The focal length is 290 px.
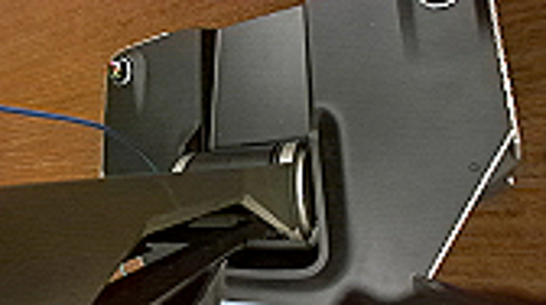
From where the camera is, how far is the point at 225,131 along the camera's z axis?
1.628 ft

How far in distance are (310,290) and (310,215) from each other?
0.12 metres

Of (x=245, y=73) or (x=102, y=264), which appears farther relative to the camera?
(x=245, y=73)

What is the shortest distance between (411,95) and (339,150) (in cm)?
11.4

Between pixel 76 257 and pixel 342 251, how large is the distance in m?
0.32

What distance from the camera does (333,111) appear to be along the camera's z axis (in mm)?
399

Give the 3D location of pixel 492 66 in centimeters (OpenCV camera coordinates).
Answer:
(26.0, -10.2, 34.6)

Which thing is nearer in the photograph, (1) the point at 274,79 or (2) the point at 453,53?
(2) the point at 453,53

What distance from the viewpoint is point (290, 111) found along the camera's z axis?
0.45m

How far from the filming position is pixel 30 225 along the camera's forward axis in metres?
0.10

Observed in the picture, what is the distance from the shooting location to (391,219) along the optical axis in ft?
1.19

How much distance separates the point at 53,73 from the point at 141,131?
752 millimetres

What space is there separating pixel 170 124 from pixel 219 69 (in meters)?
0.13

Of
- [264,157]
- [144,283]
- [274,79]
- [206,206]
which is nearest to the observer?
[144,283]

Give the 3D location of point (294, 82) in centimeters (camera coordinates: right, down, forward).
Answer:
(3.4, -11.0, 46.1)

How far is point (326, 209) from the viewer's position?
1.245ft

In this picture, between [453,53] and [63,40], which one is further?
[63,40]

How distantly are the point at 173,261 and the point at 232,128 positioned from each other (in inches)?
13.26

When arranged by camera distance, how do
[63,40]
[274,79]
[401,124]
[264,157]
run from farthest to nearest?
[63,40] > [274,79] > [401,124] > [264,157]

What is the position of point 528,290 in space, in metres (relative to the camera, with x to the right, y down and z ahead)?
(0.443, 0.240, 0.507)

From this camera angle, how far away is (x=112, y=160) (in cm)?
55.4

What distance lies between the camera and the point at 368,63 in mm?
397

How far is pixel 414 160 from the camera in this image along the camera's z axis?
0.36 m
